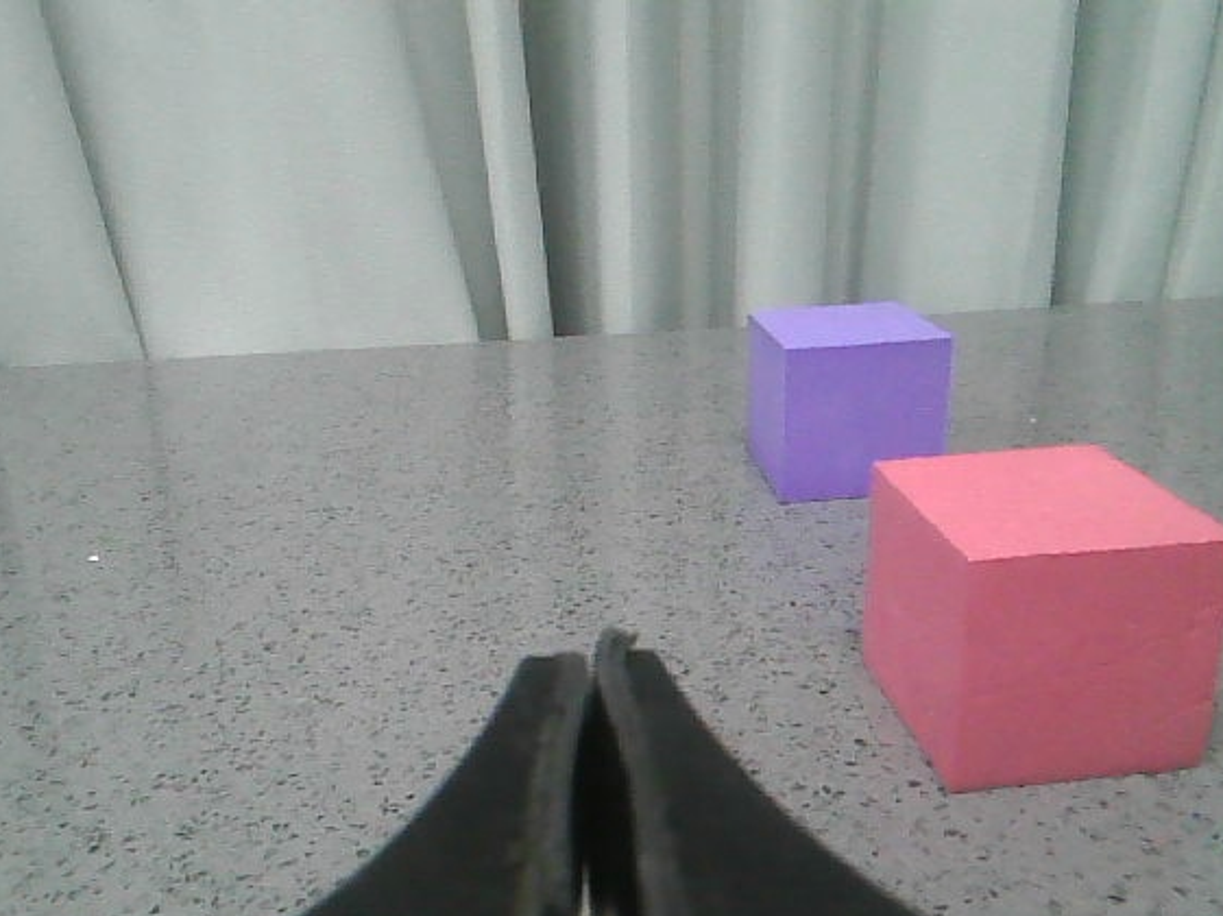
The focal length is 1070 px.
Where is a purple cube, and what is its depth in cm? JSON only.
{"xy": [849, 398], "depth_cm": 38.4}
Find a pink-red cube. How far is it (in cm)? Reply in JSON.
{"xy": [1040, 613], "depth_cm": 22.7}
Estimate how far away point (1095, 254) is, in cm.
66.4
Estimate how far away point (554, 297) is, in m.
0.67
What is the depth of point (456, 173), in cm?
63.4
